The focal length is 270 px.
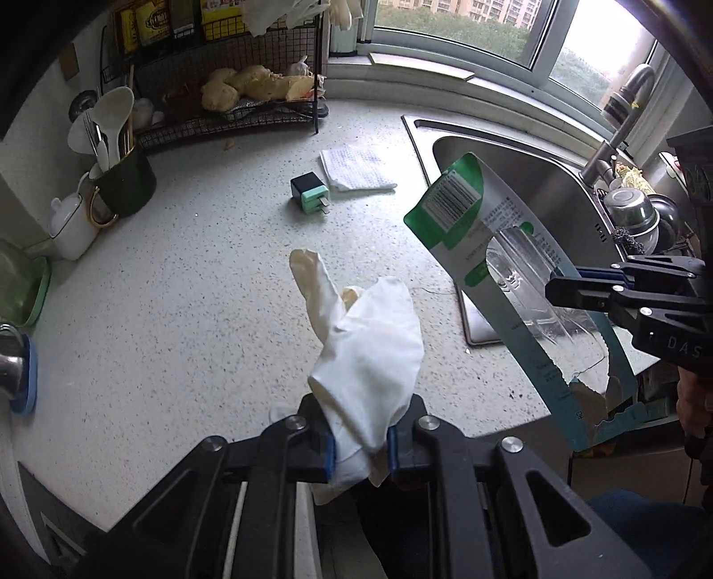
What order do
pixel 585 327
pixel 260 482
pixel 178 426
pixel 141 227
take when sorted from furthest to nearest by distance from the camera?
pixel 141 227 → pixel 178 426 → pixel 585 327 → pixel 260 482

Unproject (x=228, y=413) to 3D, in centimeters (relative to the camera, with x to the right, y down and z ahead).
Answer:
(-11.5, 10.1, 20.4)

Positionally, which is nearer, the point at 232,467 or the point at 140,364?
the point at 232,467

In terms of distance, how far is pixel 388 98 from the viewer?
0.42 m

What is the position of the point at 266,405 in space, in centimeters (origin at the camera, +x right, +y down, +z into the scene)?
(-8.0, 9.2, 21.2)

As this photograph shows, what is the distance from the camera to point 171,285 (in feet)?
0.80

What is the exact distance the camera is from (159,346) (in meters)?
0.22

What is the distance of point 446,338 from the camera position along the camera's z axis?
0.826ft

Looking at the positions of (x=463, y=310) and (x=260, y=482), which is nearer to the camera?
(x=260, y=482)

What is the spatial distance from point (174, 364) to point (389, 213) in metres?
0.28

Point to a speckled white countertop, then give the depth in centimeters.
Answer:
(178,311), 23.4 centimeters

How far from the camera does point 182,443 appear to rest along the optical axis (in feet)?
0.61

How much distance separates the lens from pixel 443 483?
0.183 ft

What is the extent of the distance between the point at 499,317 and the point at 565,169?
57.3cm

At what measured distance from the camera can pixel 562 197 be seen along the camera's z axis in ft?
1.55

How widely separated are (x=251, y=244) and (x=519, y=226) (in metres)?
0.25

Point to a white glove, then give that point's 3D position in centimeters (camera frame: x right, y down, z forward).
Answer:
(374, 352), at (0.5, 1.9, 9.4)

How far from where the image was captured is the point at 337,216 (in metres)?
0.29

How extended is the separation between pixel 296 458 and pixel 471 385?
20.9 cm
